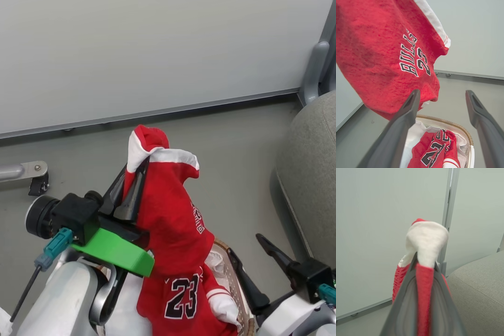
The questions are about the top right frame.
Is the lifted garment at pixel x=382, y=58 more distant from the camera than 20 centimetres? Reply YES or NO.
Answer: NO
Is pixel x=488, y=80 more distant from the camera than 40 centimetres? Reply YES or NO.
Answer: YES
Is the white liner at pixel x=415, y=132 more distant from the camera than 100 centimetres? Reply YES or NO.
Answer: NO
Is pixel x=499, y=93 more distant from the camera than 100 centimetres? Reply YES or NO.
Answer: NO
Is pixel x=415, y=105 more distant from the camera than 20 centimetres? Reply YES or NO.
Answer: NO
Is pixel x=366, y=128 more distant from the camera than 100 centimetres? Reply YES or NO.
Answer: NO
